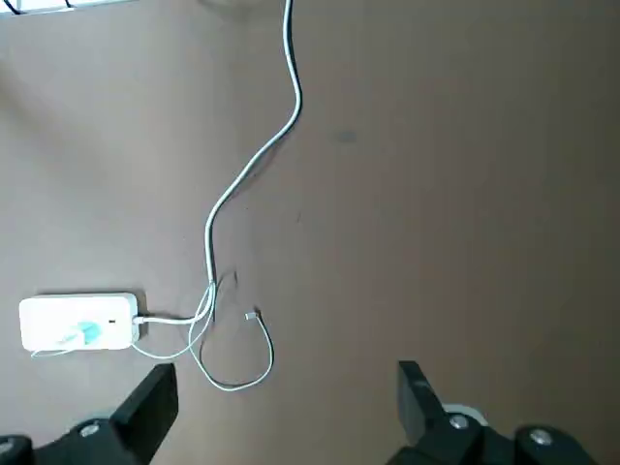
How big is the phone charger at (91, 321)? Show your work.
Actual size ≈ 18.6 cm
Endpoints: (20, 323), (133, 320)
Apparent size = √((133 − 20)² + (323 − 320)²) = 113 px
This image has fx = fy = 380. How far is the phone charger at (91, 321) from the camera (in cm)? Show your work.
Distance = focal length × actual size ÷ apparent size = 380 × 18.6 ÷ 113 = 62.5 cm
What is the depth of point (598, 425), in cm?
64.8
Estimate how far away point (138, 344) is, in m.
0.639
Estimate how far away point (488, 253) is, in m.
0.627
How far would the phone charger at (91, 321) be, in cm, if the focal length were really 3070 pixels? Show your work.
Distance = focal length × actual size ÷ apparent size = 3070 × 18.6 ÷ 113 = 505.3 cm
